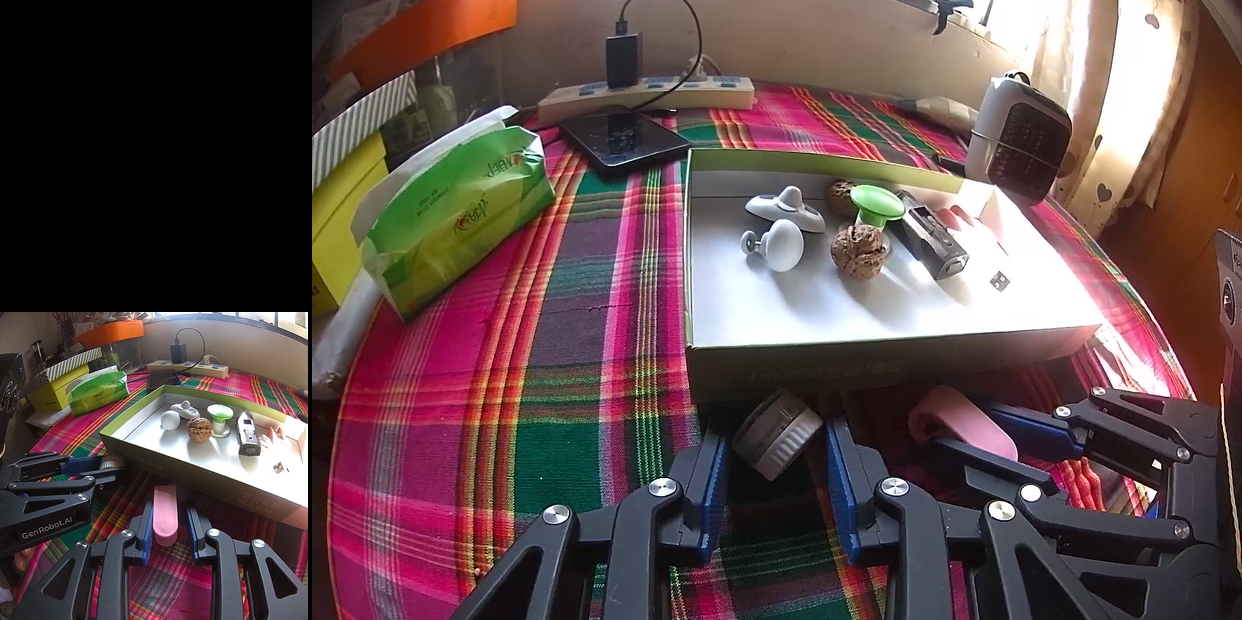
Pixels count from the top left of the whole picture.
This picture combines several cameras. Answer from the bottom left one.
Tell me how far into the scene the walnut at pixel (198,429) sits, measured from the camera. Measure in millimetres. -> 160 millimetres
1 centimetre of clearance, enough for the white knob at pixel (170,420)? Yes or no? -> No
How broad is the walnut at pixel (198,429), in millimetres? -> 29 millimetres
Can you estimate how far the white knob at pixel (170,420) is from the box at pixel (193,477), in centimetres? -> 9.2 centimetres
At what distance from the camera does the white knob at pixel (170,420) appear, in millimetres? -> 182 millimetres
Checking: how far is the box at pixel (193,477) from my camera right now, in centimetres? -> 12.1 centimetres
